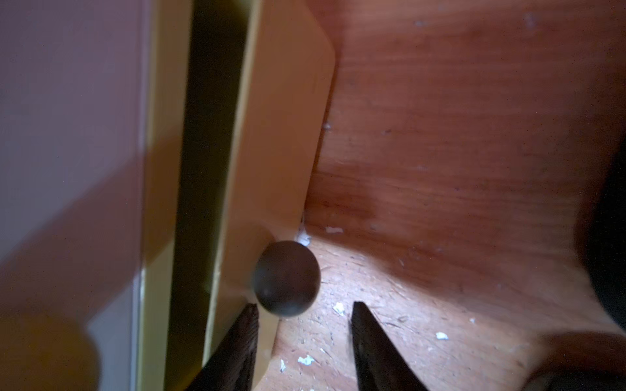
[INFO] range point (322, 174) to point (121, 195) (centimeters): 8.5
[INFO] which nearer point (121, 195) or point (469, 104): point (121, 195)
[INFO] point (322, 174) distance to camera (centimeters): 11.8
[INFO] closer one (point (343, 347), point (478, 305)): point (478, 305)
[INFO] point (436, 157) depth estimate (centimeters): 9.6
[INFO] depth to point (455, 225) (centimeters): 9.6
